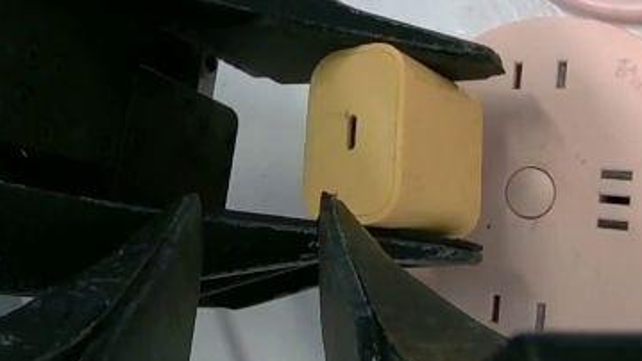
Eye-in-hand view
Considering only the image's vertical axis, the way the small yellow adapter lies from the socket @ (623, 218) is up.
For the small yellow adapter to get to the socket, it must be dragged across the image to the right.
